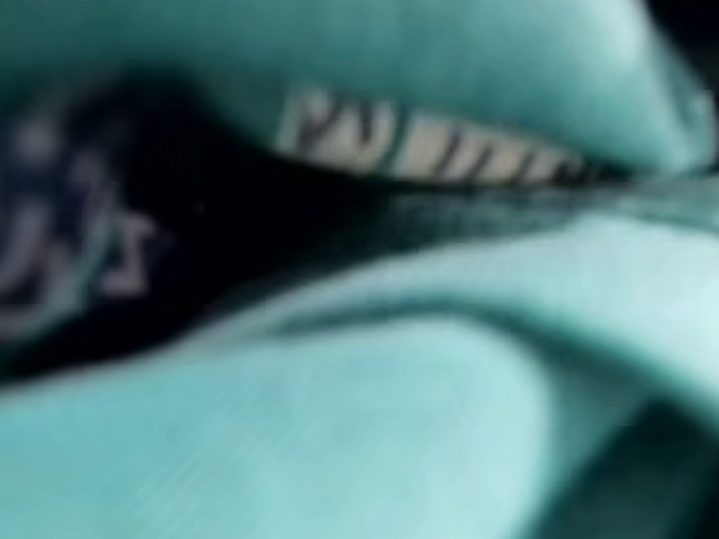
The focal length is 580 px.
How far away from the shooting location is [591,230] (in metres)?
0.080

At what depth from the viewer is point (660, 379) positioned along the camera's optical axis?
0.070 metres

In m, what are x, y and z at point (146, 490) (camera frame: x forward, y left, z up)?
(0.049, 0.018, -0.019)

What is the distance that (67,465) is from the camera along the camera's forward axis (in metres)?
0.049

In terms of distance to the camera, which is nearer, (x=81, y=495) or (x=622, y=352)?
(x=81, y=495)

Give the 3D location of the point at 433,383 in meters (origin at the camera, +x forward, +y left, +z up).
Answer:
(0.063, -0.008, -0.012)

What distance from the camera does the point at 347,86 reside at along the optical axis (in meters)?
0.066

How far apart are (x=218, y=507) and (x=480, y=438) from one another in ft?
0.093

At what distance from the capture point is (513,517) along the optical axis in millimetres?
63

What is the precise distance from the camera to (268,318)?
6.3cm

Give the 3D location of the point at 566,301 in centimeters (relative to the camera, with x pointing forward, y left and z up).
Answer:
(6.9, -2.4, -0.4)

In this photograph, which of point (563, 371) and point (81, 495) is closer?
point (81, 495)

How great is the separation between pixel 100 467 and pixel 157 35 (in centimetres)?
4.0

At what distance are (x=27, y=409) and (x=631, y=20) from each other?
0.079m

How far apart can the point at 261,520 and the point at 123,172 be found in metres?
0.041

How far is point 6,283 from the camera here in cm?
6.1

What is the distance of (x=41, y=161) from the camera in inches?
2.38

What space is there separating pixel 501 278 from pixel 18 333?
0.055m

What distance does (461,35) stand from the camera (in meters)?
0.064

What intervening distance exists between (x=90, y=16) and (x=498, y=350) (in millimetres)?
53
